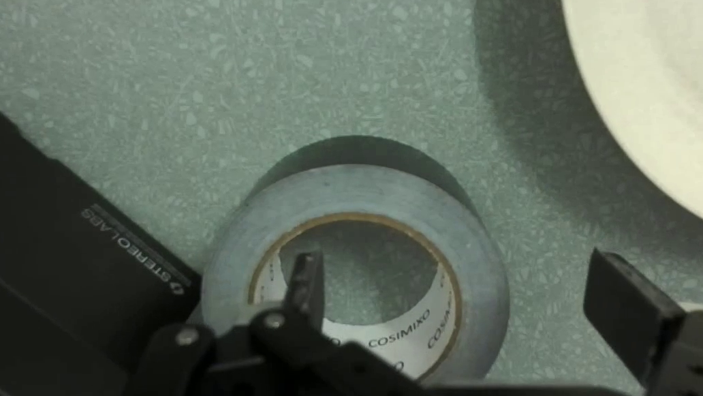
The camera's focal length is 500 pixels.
- Where in the image can you see the black box? (Use skip if it's out of view.)
- (20, 245)
